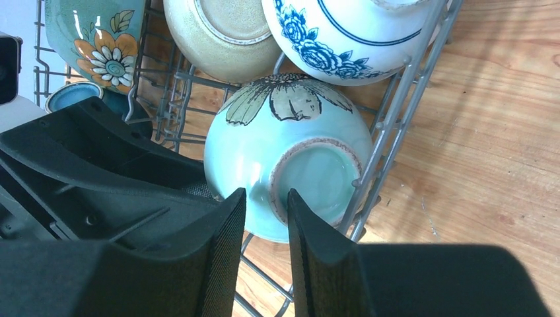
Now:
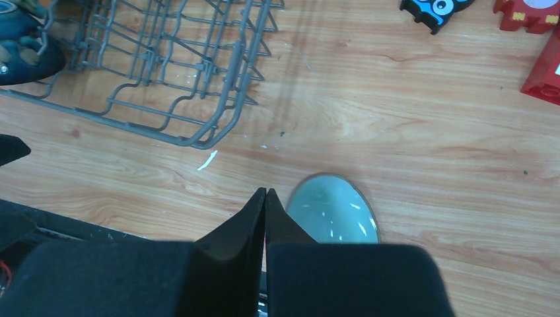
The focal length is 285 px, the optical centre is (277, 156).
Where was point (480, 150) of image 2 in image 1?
out of view
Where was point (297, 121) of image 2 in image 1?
hidden
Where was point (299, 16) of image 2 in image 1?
[436, 150]
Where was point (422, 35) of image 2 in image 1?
out of view
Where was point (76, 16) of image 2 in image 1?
[161, 78]
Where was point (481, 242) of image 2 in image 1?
out of view
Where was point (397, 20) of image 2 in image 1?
out of view
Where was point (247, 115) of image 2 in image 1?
hidden
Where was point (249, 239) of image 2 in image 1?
on the gripper
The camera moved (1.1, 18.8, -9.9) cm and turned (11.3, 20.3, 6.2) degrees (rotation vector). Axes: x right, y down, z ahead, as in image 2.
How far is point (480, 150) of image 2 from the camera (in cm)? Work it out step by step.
Same point in image 1: out of view, so can't triangulate
Depth by eye ≈ 27.0 cm
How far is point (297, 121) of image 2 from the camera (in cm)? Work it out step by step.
Same point in image 1: hidden, so can't triangulate
Depth by eye ≈ 31.6 cm
